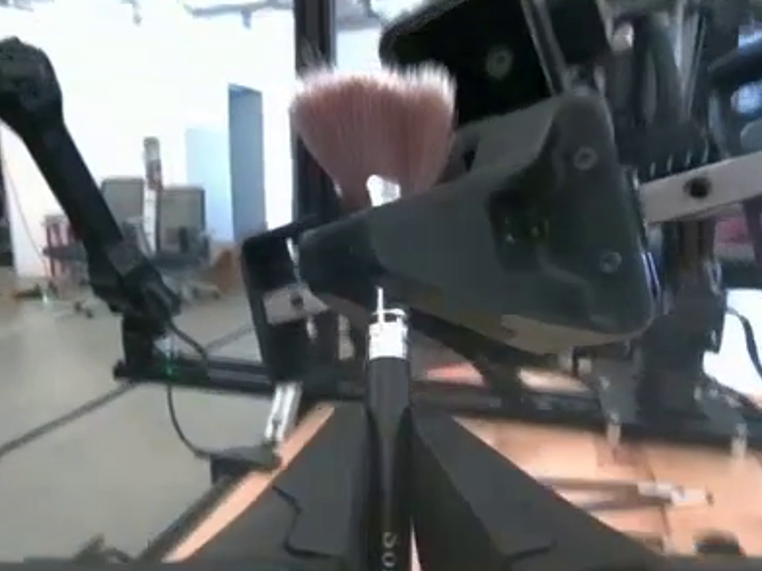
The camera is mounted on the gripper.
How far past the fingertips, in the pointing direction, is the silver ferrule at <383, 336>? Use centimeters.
0.7 centimeters

